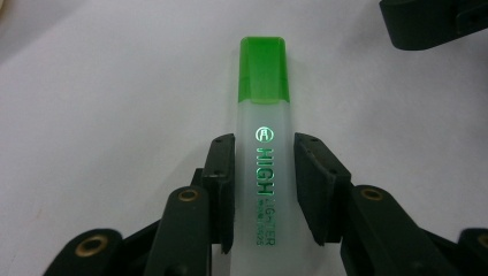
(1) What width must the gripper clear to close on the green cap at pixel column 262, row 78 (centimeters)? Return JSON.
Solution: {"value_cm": 1.9}
